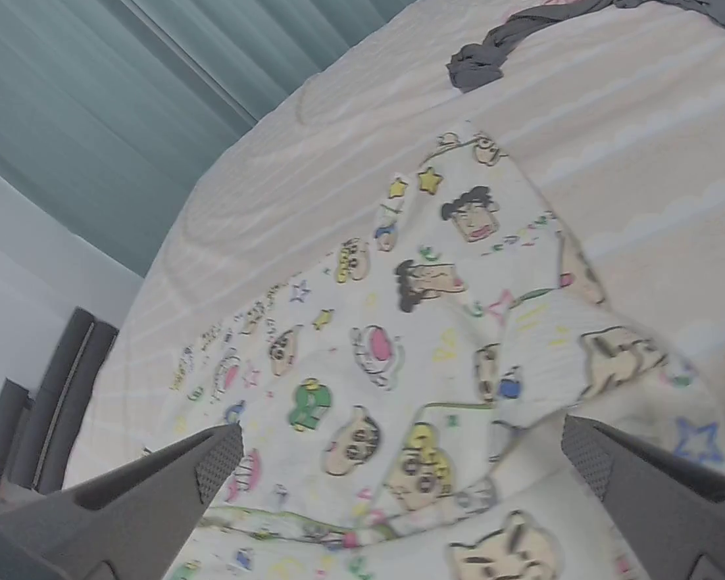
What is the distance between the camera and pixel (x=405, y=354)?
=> Looks like 24.0 cm.
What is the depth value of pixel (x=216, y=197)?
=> It's roughly 97.9 cm from the lens.
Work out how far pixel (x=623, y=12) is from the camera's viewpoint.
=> 25.2 cm or so.
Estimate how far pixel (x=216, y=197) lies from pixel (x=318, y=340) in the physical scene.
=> Estimated: 84.4 cm.
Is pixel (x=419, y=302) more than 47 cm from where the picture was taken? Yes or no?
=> No
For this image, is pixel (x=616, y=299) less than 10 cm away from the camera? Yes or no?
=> No
